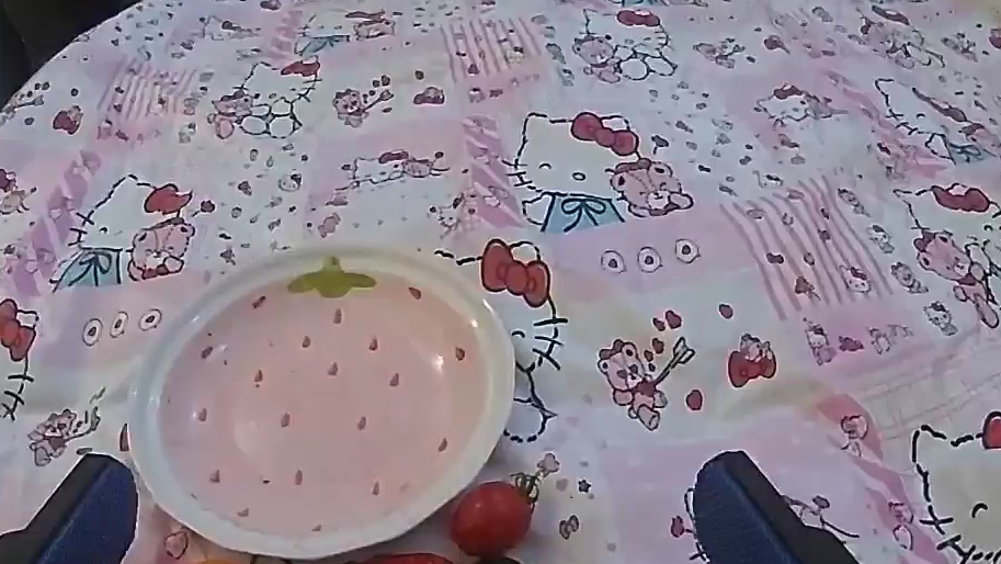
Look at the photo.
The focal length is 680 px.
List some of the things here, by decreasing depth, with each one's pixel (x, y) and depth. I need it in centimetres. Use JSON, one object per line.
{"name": "pink strawberry plate", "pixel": [309, 403], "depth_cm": 35.2}
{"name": "red tomato", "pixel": [489, 519], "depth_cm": 26.3}

